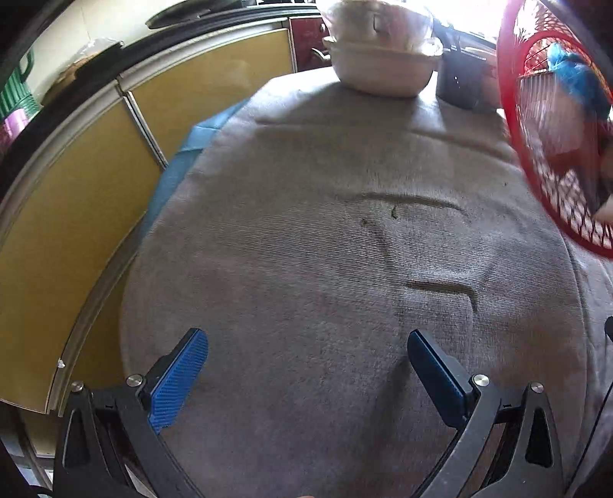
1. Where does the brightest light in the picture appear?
At the top right
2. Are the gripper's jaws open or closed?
Open
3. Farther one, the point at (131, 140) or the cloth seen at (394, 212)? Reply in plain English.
When the point at (131, 140) and the cloth seen at (394, 212) are compared by camera distance, the farther is the point at (131, 140).
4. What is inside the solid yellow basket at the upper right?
The basket at the upper right is red with an open mesh, not solid yellow.
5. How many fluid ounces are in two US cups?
16 fluid ounces
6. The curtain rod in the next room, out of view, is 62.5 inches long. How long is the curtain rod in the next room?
62.5 inches
